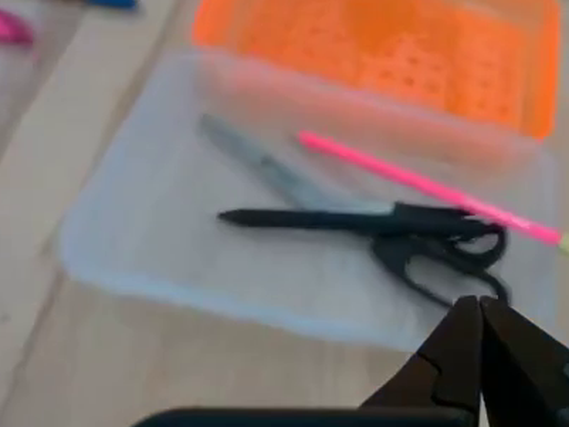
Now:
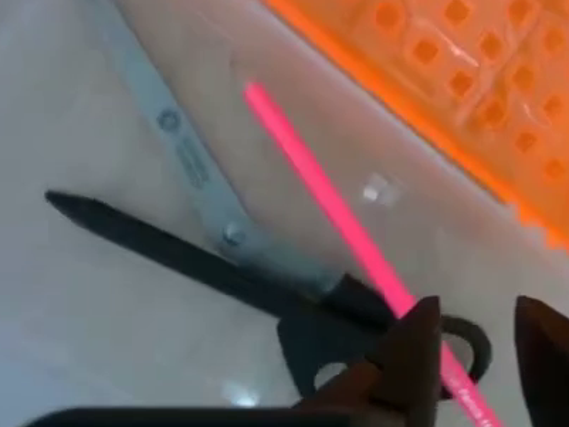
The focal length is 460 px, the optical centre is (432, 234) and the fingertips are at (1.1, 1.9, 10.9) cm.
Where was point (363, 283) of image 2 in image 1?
[410, 202]
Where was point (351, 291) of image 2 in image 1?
[404, 208]
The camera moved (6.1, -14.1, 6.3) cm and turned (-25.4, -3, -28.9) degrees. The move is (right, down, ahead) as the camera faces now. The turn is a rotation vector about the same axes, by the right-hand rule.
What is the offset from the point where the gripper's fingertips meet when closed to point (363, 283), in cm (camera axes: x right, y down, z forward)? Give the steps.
Same point in image 1: (410, 202)
Lens distortion: small
Without the rotation = (410, 202) rotated by (25.4, 3, 28.9) degrees = (509, -17)
Disparity in y = -17 - 283 = -300 px
Pixels from centre = -17 - 234 = -251 px
Depth = (focal length · move down - pixels from centre · move ahead) / disparity = (460 · (-14.1) - (-251) · 6.3) / (-300) = (-6486 - (-1581.3)) / (-300) = -4904.7 / (-300) = 16.3 cm
Right of the camera = (x - centre x) · depth / focal length = (363 - 432) · 16.3 / 460 = -2.4 cm
Down from the camera = (y - centre y) · depth / focal length = (283 - 234) · 16.3 / 460 = 1.7 cm
From the fingertips = (right, down, depth) - fingertips = (-2.4, 1.7, 16.3) - (1.1, 1.9, 10.9) = (-3.5, -0.2, 5.4) cm
Between the fingers? no
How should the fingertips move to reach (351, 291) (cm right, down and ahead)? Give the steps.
Same point in image 1: (404, 208)
Lens distortion: small
Without the rotation = (404, 208) rotated by (25.4, 3, 28.9) degrees = (499, -13)
Disparity in y = -13 - 291 = -304 px
Pixels from centre = -13 - 234 = -247 px
Depth = (focal length · move down - pixels from centre · move ahead) / disparity = (460 · (-14.1) - (-247) · 6.3) / (-304) = (-6486 - (-1556.1)) / (-304) = -4929.9 / (-304) = 16.2 cm
Right of the camera = (x - centre x) · depth / focal length = (351 - 432) · 16.2 / 460 = -2.9 cm
Down from the camera = (y - centre y) · depth / focal length = (291 - 234) · 16.2 / 460 = 2.0 cm
From the fingertips = (right, down, depth) - fingertips = (-2.9, 2.0, 16.2) - (1.1, 1.9, 10.9) = (-4.0, 0.1, 5.3) cm
Between the fingers? no
